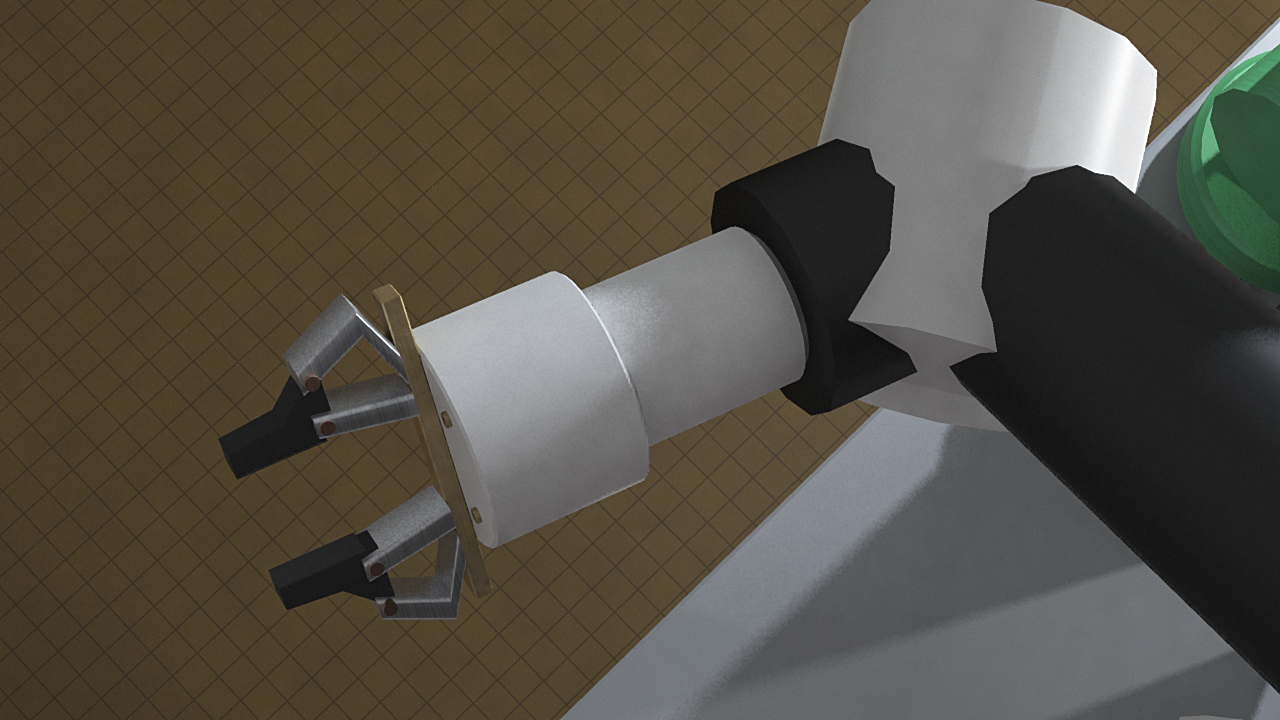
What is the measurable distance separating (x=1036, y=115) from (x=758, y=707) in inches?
15.83

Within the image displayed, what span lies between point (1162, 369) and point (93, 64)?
1.510 m

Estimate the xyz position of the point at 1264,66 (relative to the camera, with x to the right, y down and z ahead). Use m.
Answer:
(0.263, -0.124, 0.904)

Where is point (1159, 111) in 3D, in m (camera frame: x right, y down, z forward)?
(0.462, -0.221, 1.911)

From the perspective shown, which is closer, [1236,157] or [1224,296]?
[1224,296]

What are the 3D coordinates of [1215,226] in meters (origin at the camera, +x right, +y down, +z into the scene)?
(0.263, -0.061, 0.983)

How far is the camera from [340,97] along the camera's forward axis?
6.283 feet

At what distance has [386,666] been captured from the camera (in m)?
1.789

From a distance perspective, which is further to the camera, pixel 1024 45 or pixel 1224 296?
pixel 1024 45

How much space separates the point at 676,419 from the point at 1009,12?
157 millimetres

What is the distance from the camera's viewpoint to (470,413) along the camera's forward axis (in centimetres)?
59.8

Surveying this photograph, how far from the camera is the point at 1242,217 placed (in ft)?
3.211

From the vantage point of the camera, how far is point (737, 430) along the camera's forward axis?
72.41 inches

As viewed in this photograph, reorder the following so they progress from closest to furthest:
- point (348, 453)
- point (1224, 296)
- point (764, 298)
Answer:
1. point (1224, 296)
2. point (764, 298)
3. point (348, 453)

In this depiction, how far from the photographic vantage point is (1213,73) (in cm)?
192.0

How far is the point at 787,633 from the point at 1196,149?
292 millimetres

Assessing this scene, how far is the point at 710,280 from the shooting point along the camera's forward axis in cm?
63.1

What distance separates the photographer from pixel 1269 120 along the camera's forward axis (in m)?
0.896

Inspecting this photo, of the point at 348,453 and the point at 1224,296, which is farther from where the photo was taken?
the point at 348,453

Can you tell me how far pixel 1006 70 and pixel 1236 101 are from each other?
0.308 metres

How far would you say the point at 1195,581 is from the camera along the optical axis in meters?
0.569

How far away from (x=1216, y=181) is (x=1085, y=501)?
16.34 inches

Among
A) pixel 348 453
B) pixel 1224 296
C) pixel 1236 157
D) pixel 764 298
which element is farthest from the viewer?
pixel 348 453
